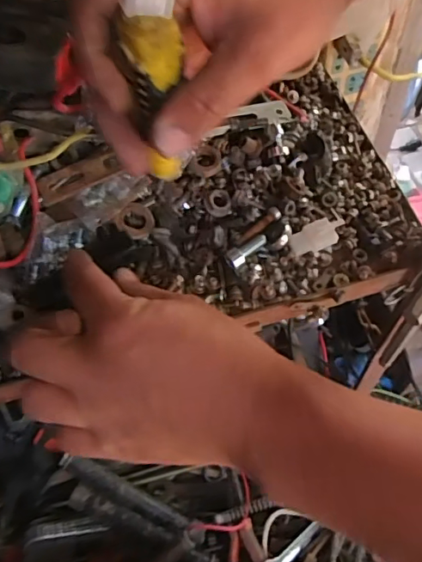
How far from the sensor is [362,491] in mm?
187

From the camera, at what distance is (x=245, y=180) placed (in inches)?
13.24

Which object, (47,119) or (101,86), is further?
(47,119)

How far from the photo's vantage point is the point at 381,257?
1.053 ft

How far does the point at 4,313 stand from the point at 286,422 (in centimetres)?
17.2

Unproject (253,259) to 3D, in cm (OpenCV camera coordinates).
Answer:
(2.7, -1.4, 31.8)

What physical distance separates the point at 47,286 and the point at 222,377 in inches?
5.04

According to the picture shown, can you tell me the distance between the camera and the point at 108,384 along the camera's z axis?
0.239 m

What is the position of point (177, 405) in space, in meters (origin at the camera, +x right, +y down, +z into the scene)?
(-0.014, 0.054, 0.230)

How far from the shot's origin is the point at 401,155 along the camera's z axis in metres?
1.275

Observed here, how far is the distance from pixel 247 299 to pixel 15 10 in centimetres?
21.6

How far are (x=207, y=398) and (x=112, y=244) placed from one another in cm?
11.8

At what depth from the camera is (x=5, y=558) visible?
617 mm

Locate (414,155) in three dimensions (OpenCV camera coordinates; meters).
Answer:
(0.532, -0.329, 1.268)

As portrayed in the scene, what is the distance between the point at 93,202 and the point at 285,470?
0.195 meters

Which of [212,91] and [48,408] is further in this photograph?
[48,408]

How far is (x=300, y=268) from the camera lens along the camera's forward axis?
0.321 metres

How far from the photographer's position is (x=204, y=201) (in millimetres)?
331

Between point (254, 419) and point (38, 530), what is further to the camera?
point (38, 530)

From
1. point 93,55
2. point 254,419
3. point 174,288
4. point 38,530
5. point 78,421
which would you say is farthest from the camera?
point 38,530

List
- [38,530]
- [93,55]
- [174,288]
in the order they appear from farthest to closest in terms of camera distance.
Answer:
[38,530] > [174,288] > [93,55]

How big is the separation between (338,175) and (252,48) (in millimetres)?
178

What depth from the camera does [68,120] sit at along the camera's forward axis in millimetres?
322
